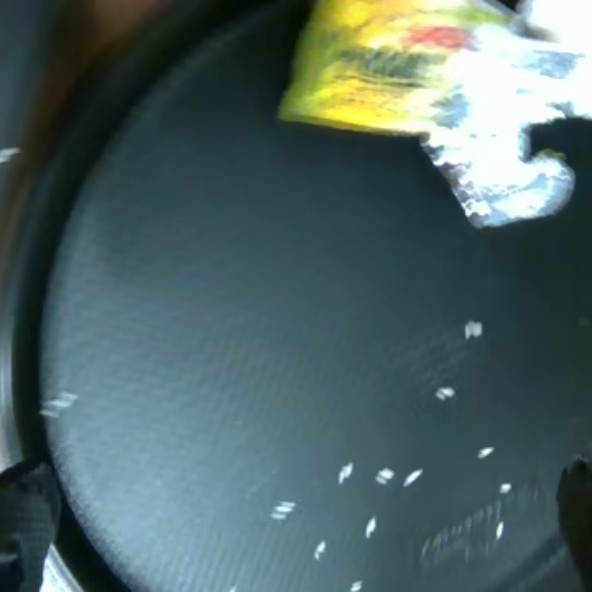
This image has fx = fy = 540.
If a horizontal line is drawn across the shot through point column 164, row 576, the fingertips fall above it.
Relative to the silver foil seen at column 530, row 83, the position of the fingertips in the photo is lower.
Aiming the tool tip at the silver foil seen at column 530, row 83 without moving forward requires 9 cm right and 6 cm up.
